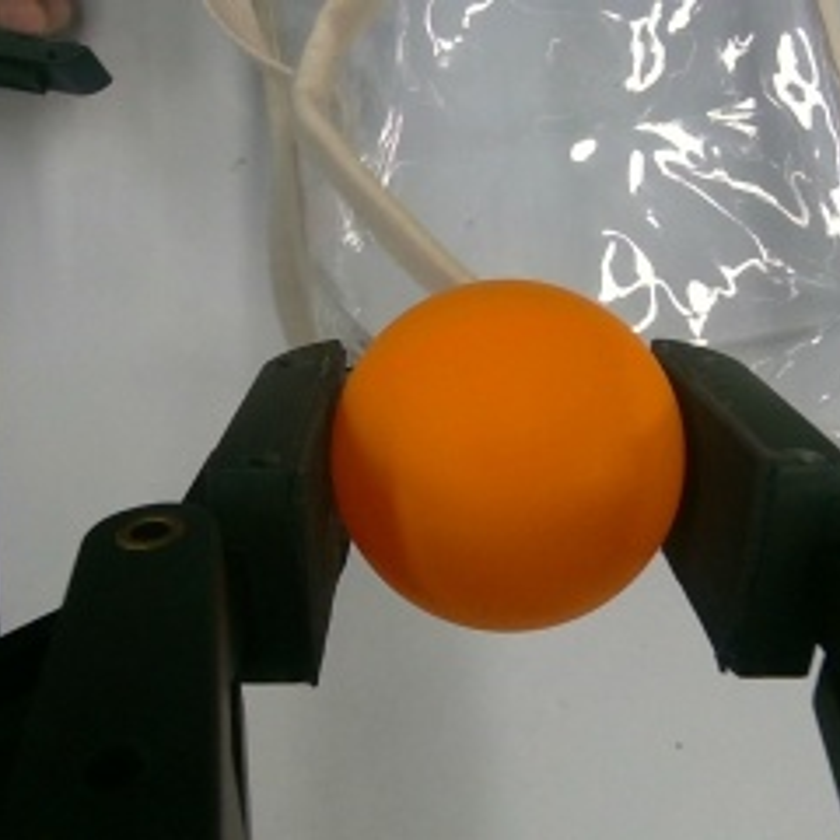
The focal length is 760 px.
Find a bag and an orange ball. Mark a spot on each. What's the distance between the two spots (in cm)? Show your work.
Bag: pixel (827, 180), depth ≈ 31.7 cm
Orange ball: pixel (509, 456), depth ≈ 8.5 cm
Gap in the image plane ≈ 18.6 cm
Depth gap = 31.7 - 8.5 = 23.2 cm
Total distance = √(gap in the image plane² + depth gap²) = √(18.6² + 23.2²) = 29.7 cm
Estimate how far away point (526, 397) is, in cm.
8.8
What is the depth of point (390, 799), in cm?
31.9
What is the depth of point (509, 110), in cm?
33.7
